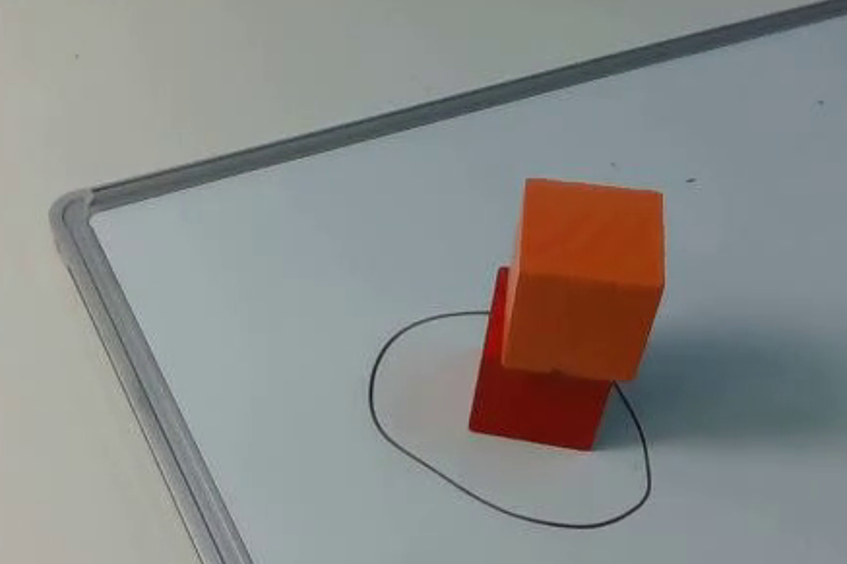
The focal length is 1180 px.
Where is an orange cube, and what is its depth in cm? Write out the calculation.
Location: (588, 266)
Opposite edges: (575, 375), (598, 186)
Size in the image = √((598 - 575)² + (375 - 186)²) = 190 px
Actual size ≈ 6.9 cm
Depth = focal length · actual size / size in the image = 1180 · 6.9 / 190 = 42.9 cm
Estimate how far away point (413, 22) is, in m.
0.700
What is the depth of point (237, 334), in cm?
53.1
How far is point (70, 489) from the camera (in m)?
0.479
